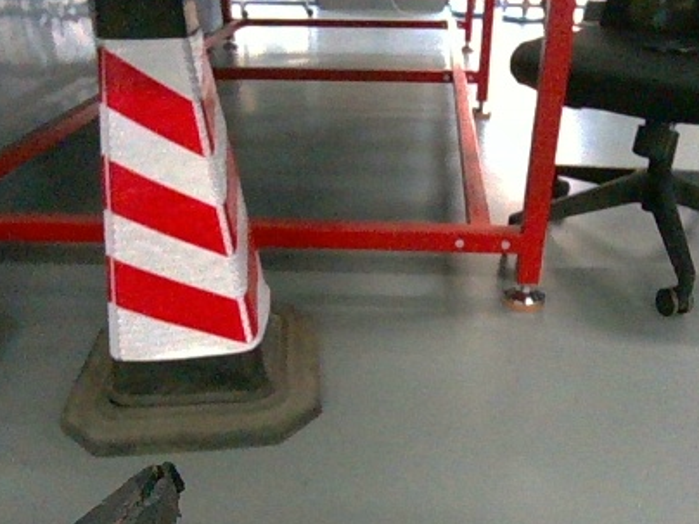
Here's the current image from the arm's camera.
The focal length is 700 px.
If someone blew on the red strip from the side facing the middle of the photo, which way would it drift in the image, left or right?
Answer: Left
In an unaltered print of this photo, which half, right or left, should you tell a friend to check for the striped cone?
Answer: Left
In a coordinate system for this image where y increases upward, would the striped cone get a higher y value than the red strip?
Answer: No
